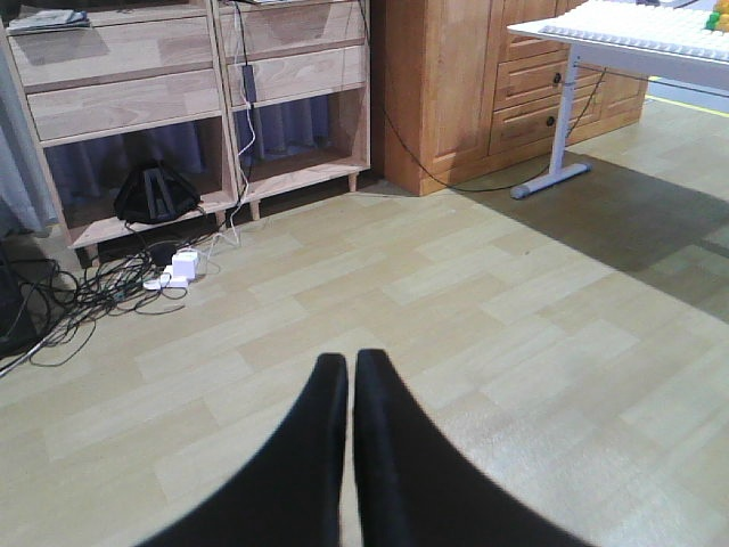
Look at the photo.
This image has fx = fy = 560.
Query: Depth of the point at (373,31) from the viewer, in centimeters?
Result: roughly 221.3 centimeters
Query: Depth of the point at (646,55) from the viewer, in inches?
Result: roughly 63.8 inches
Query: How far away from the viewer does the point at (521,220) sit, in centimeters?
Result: roughly 211.1 centimeters
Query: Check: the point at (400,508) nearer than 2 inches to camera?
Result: nope
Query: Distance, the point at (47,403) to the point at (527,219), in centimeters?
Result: roughly 165.8 centimeters
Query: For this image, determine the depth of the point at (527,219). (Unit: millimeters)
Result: roughly 2119 millimeters
